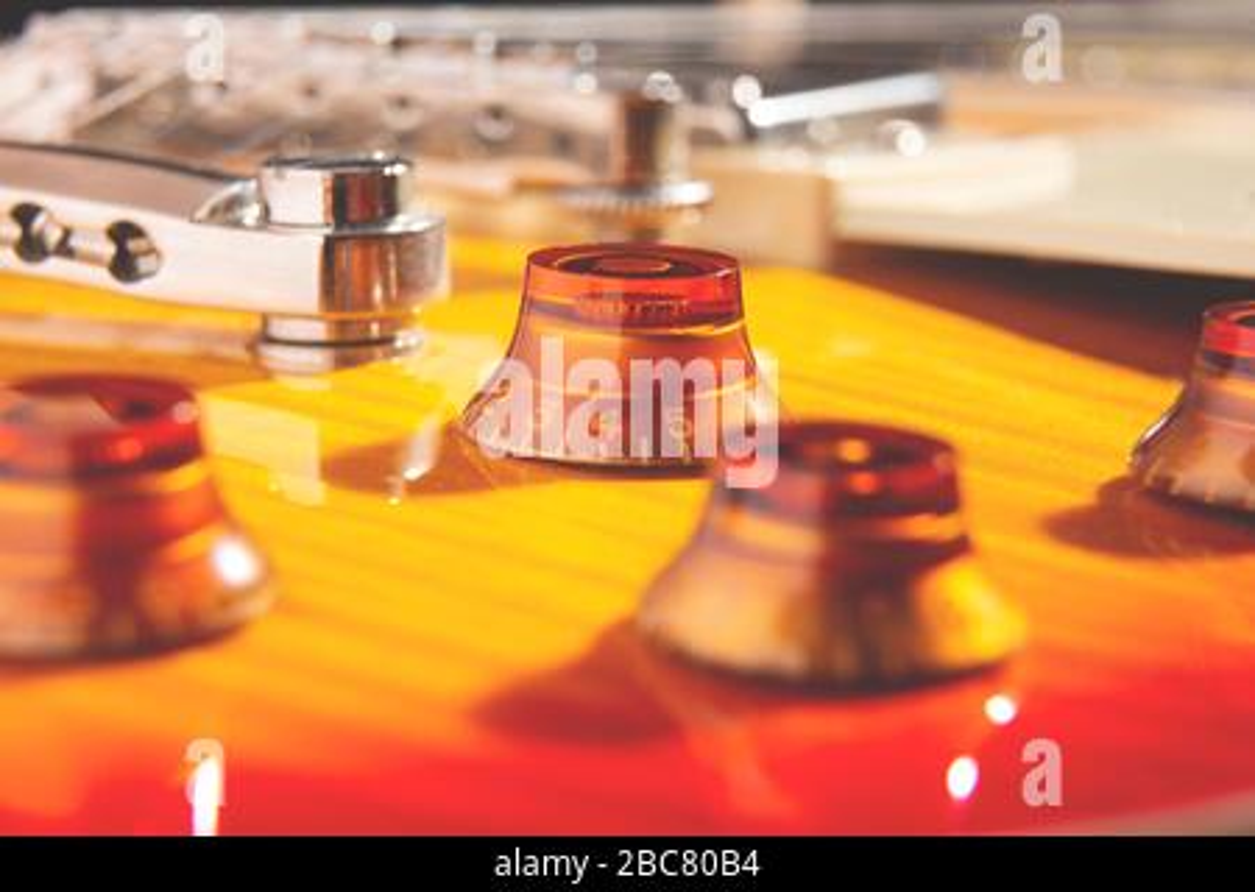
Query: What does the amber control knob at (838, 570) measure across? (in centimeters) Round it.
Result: 2 centimeters
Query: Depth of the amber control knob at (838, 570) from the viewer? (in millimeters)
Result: 197 millimeters
